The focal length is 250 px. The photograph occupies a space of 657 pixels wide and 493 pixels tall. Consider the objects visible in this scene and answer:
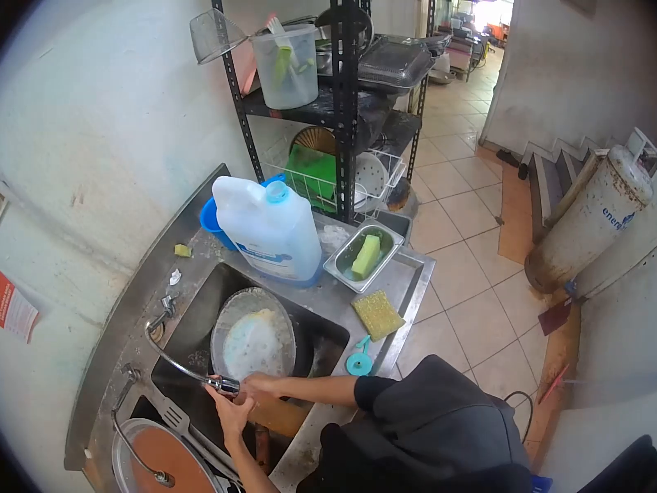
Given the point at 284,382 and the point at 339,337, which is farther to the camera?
the point at 339,337

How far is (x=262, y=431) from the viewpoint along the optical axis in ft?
1.688

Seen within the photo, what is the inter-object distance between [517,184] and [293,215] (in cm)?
226.7

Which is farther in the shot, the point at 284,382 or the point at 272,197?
the point at 284,382

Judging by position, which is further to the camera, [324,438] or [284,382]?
[284,382]

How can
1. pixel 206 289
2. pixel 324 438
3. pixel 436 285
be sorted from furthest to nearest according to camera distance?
1. pixel 436 285
2. pixel 206 289
3. pixel 324 438

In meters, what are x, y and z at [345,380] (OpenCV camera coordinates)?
(0.034, 0.284, 0.483)

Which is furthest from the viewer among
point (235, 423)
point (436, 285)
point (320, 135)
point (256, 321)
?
point (436, 285)

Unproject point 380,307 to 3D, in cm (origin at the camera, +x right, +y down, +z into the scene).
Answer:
(12.1, 14.3, 57.3)

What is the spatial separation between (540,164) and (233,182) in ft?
8.389

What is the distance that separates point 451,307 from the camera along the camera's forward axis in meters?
1.361

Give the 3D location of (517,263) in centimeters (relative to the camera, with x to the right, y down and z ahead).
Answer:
(133.6, 11.8, 142.7)

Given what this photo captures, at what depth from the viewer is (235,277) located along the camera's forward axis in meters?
0.815

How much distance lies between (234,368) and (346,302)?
1.608 feet

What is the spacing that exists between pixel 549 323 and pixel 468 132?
2137mm

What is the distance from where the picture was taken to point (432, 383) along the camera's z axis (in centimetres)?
26.8

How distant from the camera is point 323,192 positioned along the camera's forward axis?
95.3 centimetres

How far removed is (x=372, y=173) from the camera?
3.023 ft

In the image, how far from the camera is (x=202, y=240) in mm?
770

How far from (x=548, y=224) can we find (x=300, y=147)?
1.719 m

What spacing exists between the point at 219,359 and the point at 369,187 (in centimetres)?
83.8

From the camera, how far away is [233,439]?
0.372 metres

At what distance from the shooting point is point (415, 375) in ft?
1.026
